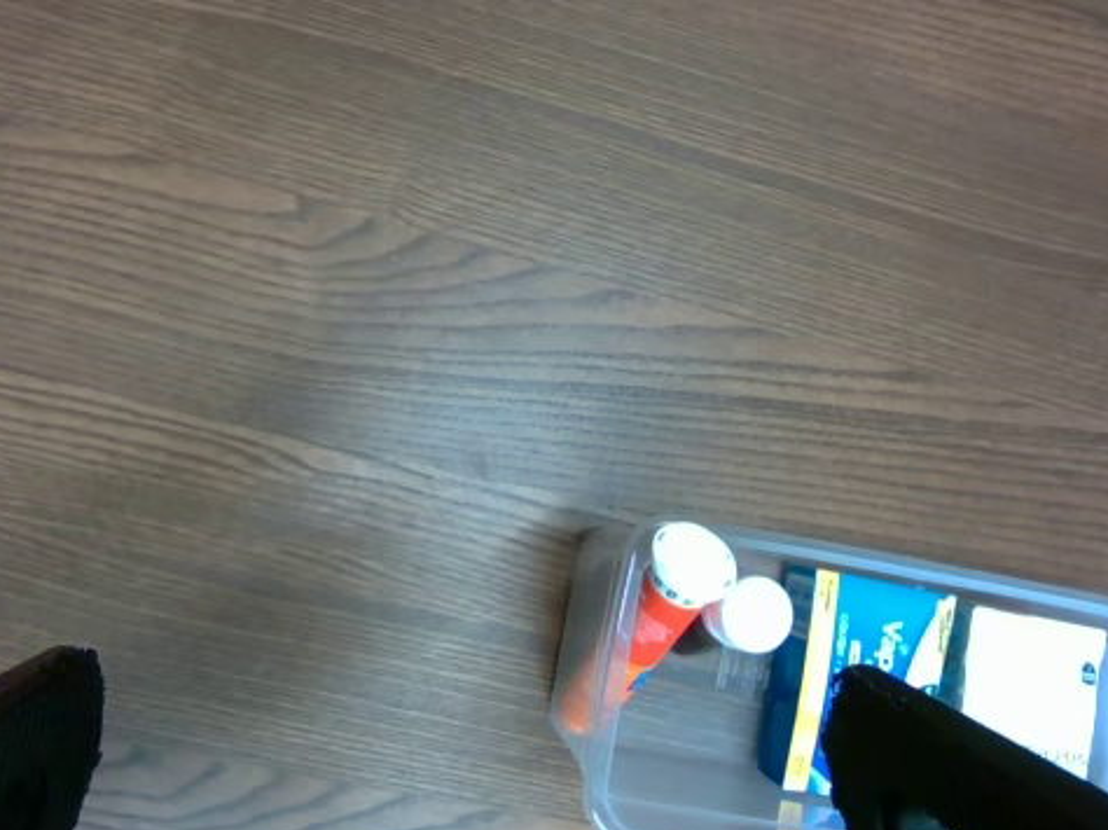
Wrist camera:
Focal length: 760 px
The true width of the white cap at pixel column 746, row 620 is 3 cm.
